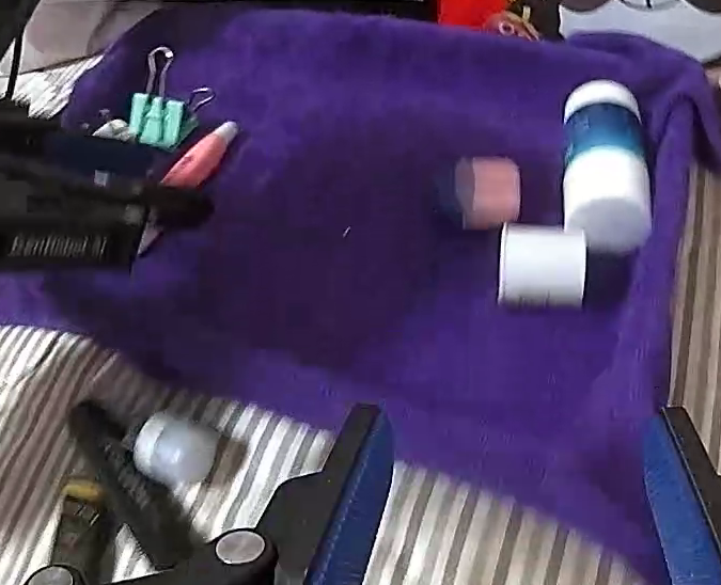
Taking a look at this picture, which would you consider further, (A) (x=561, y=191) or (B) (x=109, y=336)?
(A) (x=561, y=191)

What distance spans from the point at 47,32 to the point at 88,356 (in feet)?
0.895

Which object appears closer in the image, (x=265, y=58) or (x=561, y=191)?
(x=561, y=191)

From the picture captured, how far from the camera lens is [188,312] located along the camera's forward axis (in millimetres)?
279

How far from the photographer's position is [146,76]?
377 millimetres

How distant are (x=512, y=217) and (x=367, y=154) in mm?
87

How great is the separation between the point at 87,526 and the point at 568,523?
0.173m

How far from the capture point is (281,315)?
0.882 feet

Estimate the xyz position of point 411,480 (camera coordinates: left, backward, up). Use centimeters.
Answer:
(-1.6, -21.9, -6.5)

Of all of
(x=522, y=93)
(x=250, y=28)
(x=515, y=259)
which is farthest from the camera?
(x=250, y=28)

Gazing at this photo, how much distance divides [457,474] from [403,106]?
200 millimetres

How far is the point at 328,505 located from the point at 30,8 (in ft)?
0.483

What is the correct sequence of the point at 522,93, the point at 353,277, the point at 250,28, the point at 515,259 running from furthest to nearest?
1. the point at 250,28
2. the point at 522,93
3. the point at 353,277
4. the point at 515,259

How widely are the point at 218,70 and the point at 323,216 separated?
147mm

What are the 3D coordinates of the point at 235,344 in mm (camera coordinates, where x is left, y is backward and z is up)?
(43, -220, -18)

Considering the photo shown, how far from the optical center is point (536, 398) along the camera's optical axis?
0.224 meters

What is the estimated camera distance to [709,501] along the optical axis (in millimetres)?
80

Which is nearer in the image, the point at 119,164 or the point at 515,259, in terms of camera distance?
the point at 515,259

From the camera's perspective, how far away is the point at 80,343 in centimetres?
28.5

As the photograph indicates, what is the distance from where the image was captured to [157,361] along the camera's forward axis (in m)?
0.242

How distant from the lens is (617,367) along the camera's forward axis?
198 millimetres

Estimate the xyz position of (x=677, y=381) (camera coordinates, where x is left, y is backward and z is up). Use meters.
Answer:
(-0.116, -0.222, -0.035)

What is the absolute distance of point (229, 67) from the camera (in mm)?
377
